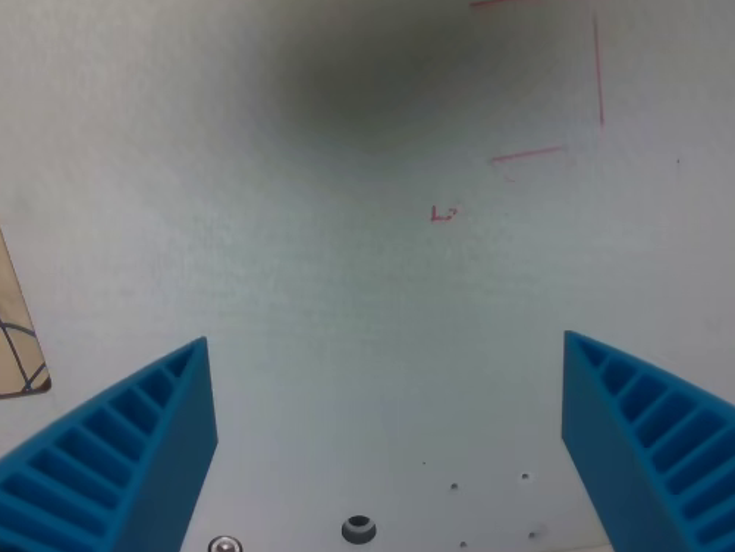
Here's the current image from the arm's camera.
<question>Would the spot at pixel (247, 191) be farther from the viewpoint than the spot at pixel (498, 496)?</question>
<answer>No</answer>
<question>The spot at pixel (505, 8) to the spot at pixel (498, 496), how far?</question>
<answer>26.9 cm</answer>
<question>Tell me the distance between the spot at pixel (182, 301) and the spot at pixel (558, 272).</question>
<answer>19.0 cm</answer>
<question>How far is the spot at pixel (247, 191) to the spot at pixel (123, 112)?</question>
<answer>6.5 cm</answer>
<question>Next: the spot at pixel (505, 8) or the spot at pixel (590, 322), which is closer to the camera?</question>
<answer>The spot at pixel (505, 8)</answer>
